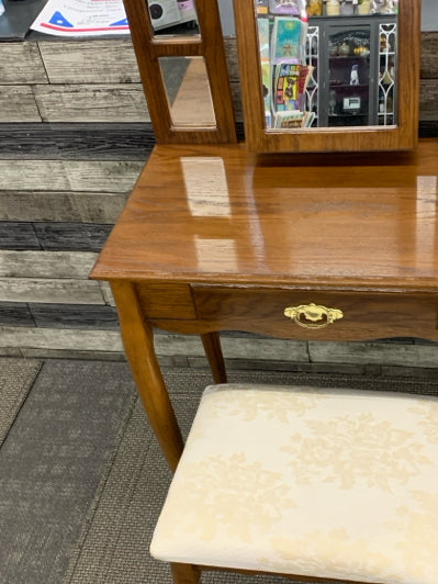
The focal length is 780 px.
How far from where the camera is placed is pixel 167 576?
168cm

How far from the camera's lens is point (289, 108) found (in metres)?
1.34

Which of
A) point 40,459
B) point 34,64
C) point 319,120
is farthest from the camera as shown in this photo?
point 40,459

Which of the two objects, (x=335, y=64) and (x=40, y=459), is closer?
(x=335, y=64)

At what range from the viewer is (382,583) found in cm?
114

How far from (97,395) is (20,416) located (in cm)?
21

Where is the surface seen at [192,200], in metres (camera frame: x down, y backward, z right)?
(-0.16, -1.35, -0.04)

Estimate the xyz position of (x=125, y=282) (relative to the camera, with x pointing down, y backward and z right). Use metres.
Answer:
(-0.01, -1.25, -0.15)

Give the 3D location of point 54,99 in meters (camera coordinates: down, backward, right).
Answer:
(-0.41, -1.70, -0.35)

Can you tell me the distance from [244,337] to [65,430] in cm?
53

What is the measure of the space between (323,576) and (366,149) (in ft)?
2.33

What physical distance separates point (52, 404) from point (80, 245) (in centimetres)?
46

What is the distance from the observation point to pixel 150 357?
137 cm

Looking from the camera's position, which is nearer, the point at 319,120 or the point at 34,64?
the point at 319,120

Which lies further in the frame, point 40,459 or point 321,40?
point 40,459

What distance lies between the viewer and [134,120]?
169 centimetres

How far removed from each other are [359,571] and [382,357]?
34.5 inches

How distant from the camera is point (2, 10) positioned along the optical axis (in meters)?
1.71

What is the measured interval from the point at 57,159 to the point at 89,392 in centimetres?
66

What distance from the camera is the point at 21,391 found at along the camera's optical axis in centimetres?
218

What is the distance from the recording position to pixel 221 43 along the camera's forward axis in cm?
136

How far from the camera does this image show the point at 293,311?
125 centimetres

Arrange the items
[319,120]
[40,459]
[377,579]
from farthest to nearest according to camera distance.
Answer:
[40,459] → [319,120] → [377,579]
